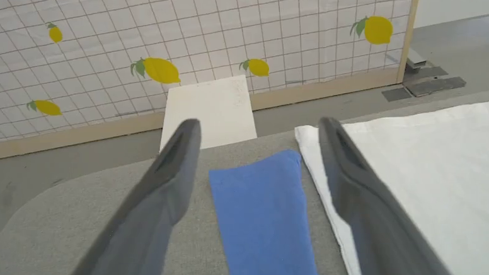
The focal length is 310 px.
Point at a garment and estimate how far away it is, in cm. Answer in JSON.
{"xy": [258, 195], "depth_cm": 30.3}
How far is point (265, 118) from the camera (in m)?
0.934
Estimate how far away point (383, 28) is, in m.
0.824
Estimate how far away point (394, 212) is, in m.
0.071
